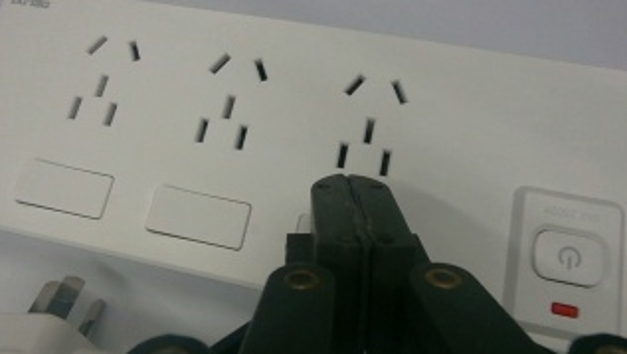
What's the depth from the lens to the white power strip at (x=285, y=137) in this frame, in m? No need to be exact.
Approximately 0.13 metres.
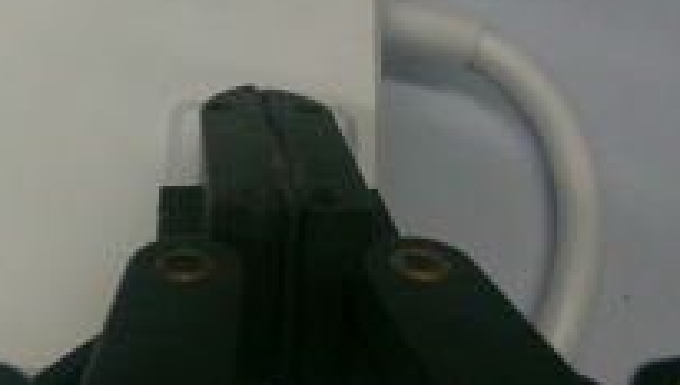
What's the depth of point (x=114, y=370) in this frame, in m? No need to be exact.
Approximately 0.06 metres.
